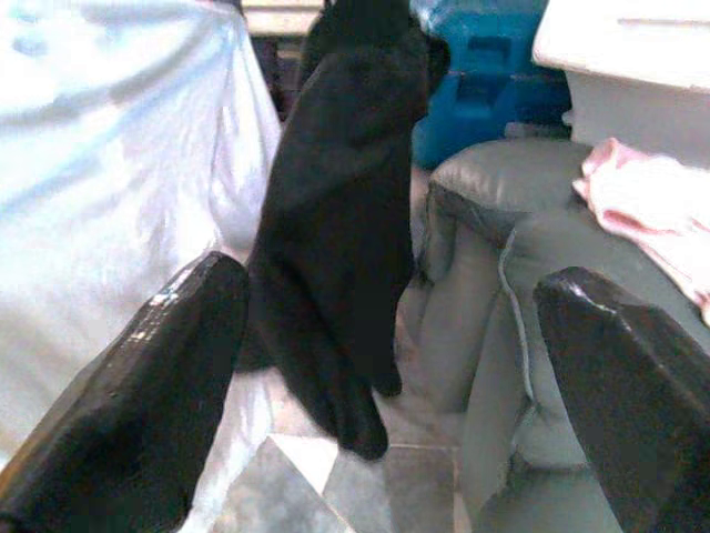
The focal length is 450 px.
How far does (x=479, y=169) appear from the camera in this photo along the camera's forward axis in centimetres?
59.6

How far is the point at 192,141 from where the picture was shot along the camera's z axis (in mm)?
384

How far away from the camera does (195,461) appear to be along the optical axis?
0.245ft

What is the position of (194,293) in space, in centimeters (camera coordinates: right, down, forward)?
(-2.7, 0.5, 7.6)

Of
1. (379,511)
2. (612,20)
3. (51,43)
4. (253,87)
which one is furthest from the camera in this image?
(379,511)

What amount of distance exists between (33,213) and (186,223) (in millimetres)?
122

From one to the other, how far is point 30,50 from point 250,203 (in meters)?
0.213

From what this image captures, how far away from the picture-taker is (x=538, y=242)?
462 mm

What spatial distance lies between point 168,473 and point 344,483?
2.854ft

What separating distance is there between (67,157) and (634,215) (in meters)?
0.474

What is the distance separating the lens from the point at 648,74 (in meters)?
0.508

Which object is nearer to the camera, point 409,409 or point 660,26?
point 660,26

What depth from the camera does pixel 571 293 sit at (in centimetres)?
8.7

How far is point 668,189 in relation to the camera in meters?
0.413

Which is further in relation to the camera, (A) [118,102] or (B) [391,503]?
(B) [391,503]

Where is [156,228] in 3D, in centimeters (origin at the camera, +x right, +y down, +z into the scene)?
(-16.8, -3.0, 38.3)

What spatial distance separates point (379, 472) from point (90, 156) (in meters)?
0.765

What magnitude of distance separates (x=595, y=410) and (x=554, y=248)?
0.397 m

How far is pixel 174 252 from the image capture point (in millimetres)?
405

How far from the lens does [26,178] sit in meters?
0.295

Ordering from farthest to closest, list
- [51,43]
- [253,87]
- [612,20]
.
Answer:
[612,20], [253,87], [51,43]

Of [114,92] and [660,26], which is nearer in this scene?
[114,92]

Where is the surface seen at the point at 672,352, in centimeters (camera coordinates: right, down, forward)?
(4.6, 1.3, 6.5)
